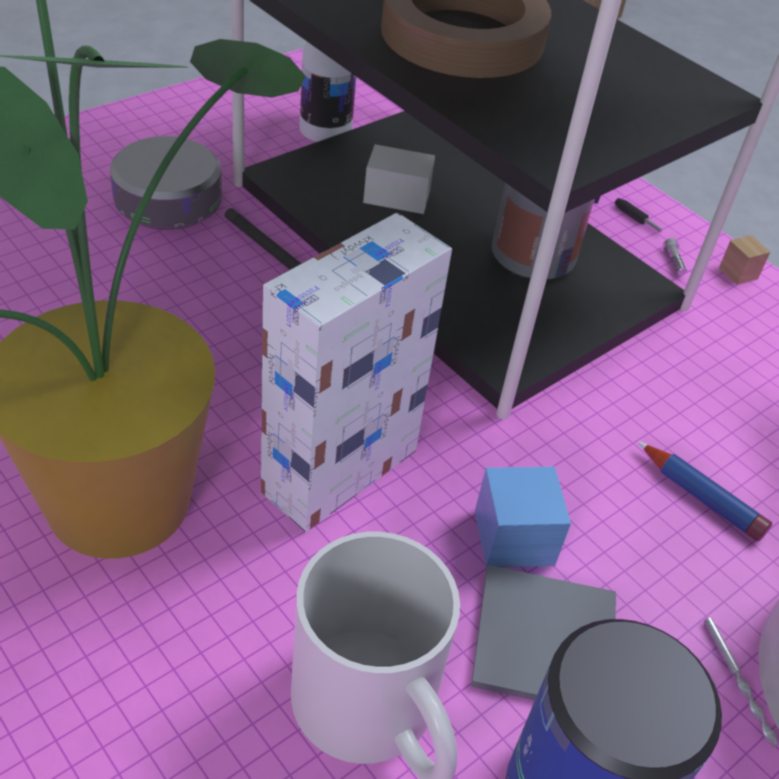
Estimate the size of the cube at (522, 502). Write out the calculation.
Physical size ≈ 5.8 cm
Edges: (521, 466), (524, 566)
Size in the image = √((524 - 521)² + (566 - 466)²) = 100 px
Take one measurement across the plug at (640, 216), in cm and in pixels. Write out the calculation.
Physical size ≈ 4.8 cm
Edges: (615, 200), (661, 230)
Size in the image = √((661 - 615)² + (230 - 200)²) = 55 px
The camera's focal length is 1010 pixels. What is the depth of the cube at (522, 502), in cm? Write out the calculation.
Distance = focal length × physical size / size in the image = 1010 × 5.8 / 100 = 58.6 cm
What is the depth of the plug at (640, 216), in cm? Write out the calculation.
Distance = focal length × physical size / size in the image = 1010 × 4.8 / 55 = 88.1 cm
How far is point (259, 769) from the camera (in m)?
0.498
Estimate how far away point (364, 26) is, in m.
0.674
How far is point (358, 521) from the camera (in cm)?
60.9
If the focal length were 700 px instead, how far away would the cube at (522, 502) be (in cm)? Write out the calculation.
Distance = focal length × physical size / size in the image = 700 × 5.8 / 100 = 40.6 cm
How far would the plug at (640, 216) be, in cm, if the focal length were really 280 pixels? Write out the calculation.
Distance = focal length × physical size / size in the image = 280 × 4.8 / 55 = 24.4 cm
